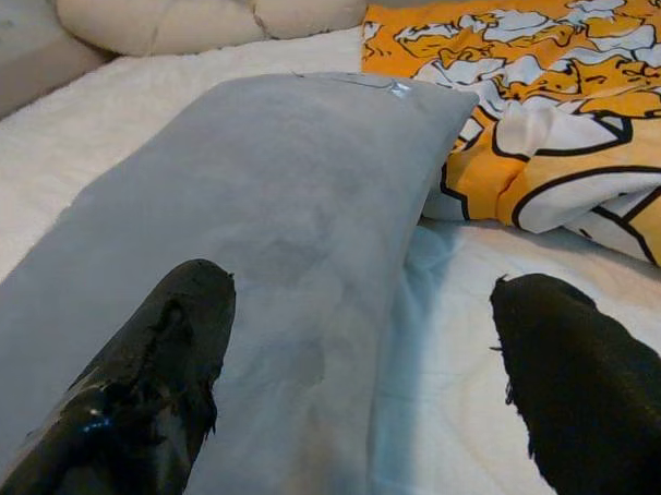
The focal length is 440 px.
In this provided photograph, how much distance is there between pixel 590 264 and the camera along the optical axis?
1.103ft

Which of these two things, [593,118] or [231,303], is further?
[593,118]

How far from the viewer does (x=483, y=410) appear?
261mm

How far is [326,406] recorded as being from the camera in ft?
0.56

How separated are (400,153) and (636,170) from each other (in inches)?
6.31

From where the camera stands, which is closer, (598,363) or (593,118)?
(598,363)

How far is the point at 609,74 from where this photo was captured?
1.996 feet

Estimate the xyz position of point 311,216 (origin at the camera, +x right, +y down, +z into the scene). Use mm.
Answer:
(-10, -15, 219)

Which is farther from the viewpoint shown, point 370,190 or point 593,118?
point 593,118

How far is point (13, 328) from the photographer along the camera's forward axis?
0.18 metres

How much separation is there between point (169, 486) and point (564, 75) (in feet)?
2.27

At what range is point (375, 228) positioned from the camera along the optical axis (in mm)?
244

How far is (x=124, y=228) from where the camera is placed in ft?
0.69

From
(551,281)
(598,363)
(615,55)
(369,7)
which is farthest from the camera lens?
(369,7)

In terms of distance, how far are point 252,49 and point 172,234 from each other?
954 millimetres

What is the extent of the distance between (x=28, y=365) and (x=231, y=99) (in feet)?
0.69

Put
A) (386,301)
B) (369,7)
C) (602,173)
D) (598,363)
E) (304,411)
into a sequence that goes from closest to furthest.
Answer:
1. (598,363)
2. (304,411)
3. (386,301)
4. (602,173)
5. (369,7)

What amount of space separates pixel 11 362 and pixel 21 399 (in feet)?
0.06

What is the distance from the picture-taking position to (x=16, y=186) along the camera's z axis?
610 millimetres

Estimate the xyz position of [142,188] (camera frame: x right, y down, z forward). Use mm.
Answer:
(-100, -31, 233)

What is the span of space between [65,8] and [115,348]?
1.34m

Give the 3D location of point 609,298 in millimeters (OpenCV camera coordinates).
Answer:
(196, 36, 309)

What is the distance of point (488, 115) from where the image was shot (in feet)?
1.71
